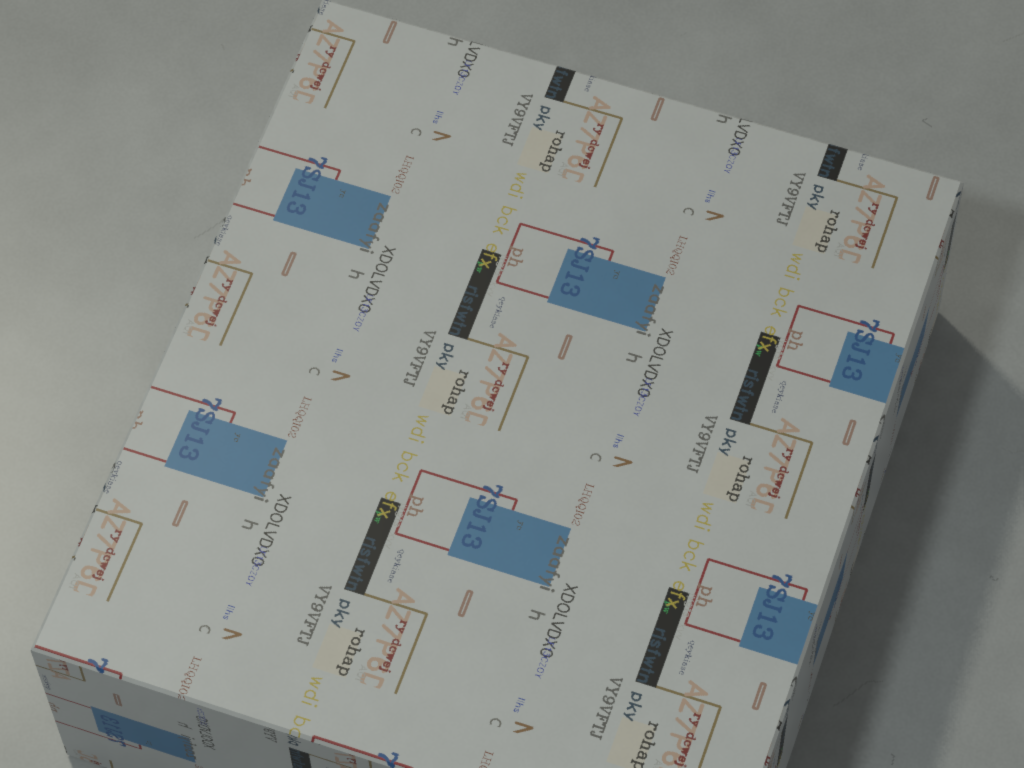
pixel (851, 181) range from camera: 31.5 inches
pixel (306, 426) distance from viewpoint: 30.5 inches
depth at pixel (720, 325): 30.9 inches
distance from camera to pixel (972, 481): 32.9 inches
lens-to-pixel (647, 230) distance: 31.3 inches
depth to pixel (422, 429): 30.4 inches
